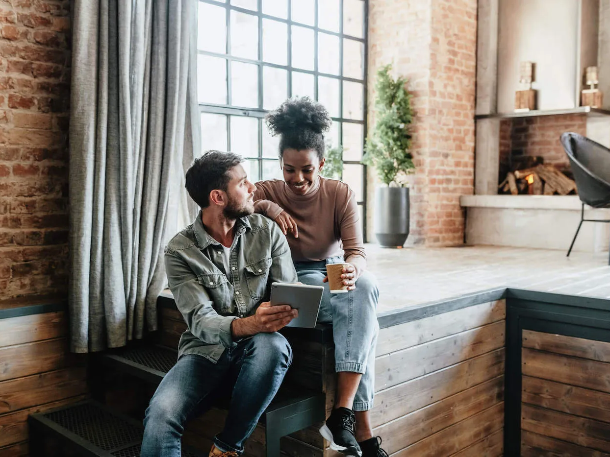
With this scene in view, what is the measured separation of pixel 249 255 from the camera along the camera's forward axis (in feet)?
7.32

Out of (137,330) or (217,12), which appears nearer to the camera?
(137,330)

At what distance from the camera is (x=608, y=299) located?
2951 millimetres

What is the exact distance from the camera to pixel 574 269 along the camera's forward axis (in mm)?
4150

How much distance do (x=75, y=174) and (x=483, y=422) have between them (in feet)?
7.97

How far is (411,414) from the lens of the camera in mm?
2713

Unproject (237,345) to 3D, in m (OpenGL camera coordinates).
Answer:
(-0.24, -0.42, -2.13)

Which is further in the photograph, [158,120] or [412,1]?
[412,1]

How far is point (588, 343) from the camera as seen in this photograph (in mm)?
3010

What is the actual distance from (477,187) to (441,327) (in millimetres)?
3784

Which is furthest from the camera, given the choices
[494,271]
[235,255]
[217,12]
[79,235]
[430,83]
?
[430,83]

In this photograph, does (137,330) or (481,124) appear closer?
(137,330)

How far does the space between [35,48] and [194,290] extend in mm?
1598

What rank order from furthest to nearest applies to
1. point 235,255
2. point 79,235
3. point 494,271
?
point 494,271
point 79,235
point 235,255

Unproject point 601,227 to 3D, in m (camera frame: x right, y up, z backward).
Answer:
(2.66, 0.01, -5.40)

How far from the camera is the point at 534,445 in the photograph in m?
3.23

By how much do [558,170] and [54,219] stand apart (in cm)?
526

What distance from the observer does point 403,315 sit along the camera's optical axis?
2.64 metres

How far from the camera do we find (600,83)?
229 inches

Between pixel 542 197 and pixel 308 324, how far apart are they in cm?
445

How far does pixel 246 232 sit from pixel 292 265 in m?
0.23

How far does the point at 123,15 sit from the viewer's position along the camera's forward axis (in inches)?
108

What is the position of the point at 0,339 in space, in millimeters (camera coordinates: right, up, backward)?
(-1351, -491, -2610)
